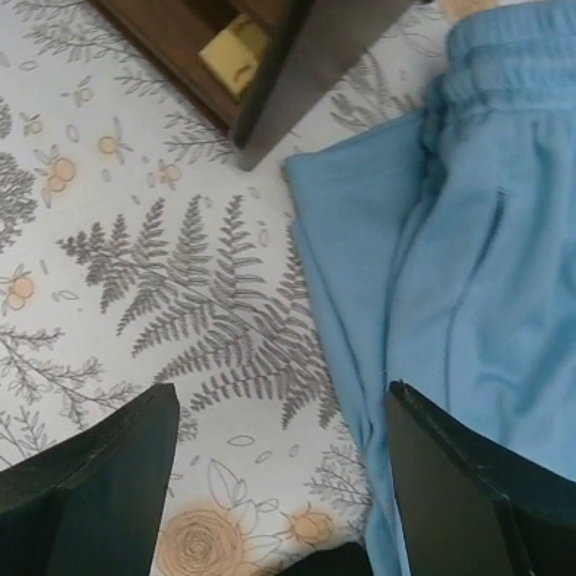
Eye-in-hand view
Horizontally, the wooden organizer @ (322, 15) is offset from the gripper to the right.
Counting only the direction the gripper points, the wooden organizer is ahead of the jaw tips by 11 centimeters.
